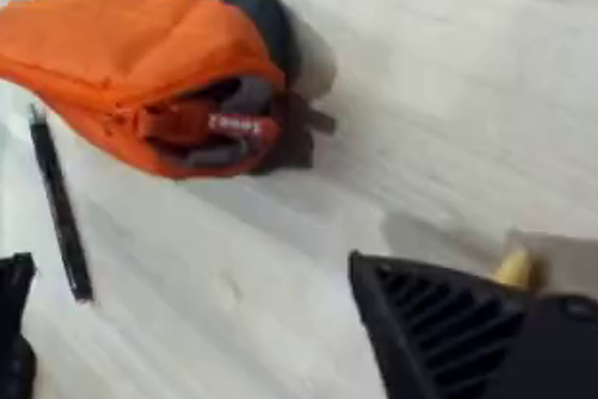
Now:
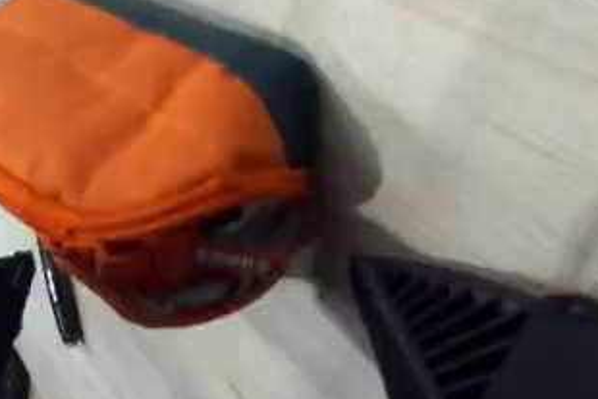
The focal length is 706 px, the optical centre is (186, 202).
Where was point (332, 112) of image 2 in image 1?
[300, 34]
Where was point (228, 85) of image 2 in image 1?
[226, 8]
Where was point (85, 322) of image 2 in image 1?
[94, 280]
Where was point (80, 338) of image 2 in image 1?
[89, 295]
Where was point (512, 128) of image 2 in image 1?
[420, 10]
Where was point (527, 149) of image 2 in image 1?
[430, 21]
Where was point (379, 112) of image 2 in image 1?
[332, 24]
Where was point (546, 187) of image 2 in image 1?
[444, 43]
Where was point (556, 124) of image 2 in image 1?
out of view
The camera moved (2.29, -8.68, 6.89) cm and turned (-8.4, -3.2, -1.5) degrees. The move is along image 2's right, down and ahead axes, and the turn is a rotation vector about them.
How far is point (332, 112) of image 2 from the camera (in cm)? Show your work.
Same point in image 1: (300, 34)
Lens distortion: small
Without the rotation = (300, 34) rotated by (8.4, 3.2, 1.5) degrees = (353, -79)
Shift in y = -79 - 112 = -191 px
Pixels from centre = -79 - 202 = -281 px
Depth = (focal length · move down - pixels from centre · move ahead) / shift = (706 · (-8.68) - (-281) · 6.89) / (-191) = (-6128.08 - (-1936.09)) / (-191) = -4191.99 / (-191) = 21.9 cm
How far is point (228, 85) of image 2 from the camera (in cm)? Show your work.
Same point in image 1: (226, 8)
Lens distortion: small
Without the rotation = (226, 8) rotated by (8.4, 3.2, 1.5) degrees = (276, -108)
Shift in y = -108 - 85 = -193 px
Pixels from centre = -108 - 202 = -310 px
Depth = (focal length · move down - pixels from centre · move ahead) / shift = (706 · (-8.68) - (-310) · 6.89) / (-193) = (-6128.08 - (-2135.9)) / (-193) = -3992.18 / (-193) = 20.7 cm
